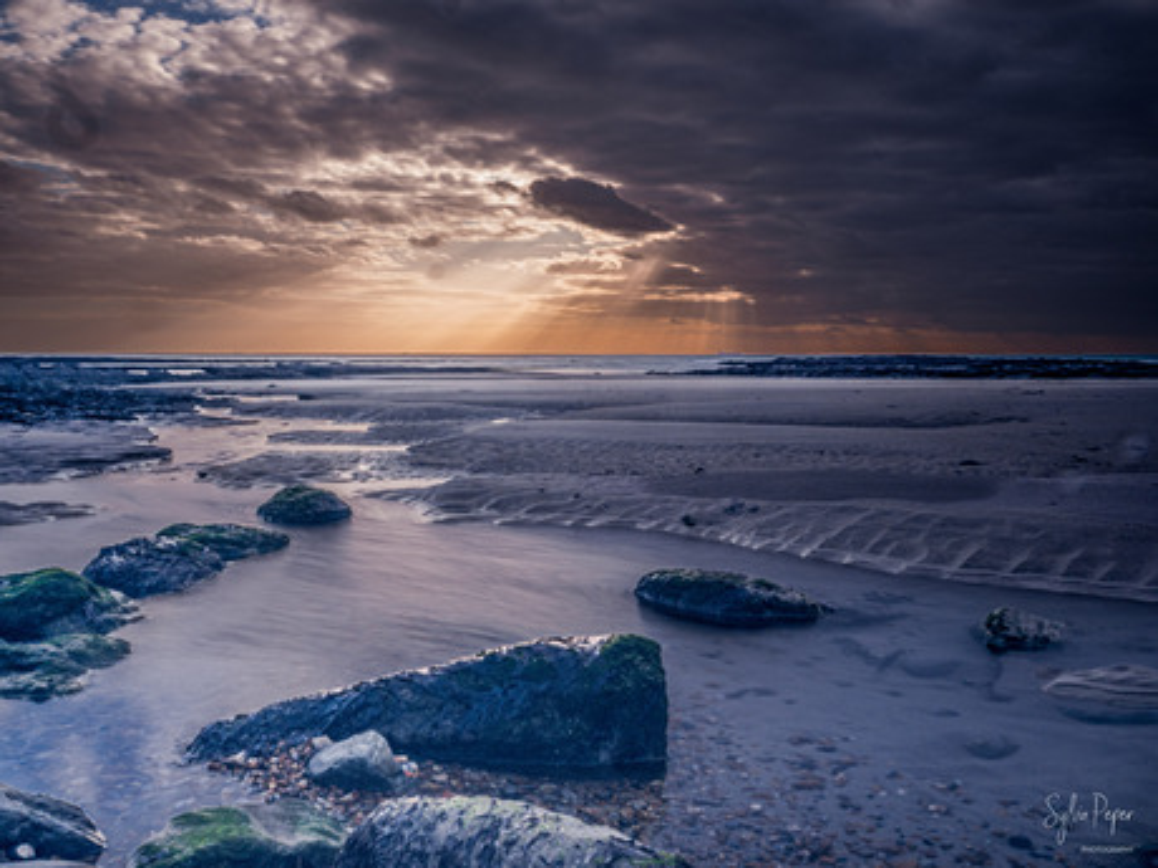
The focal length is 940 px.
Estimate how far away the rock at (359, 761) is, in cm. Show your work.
Opposite edges: (307, 762), (402, 770)
True size ≈ 28.1 cm
Size in pixels = sqrt((402 - 307)^2 + (770 - 762)^2) = 95 px
Depth = focal length * true size / size in pixels = 940 * 28.1 / 95 = 278.0 cm
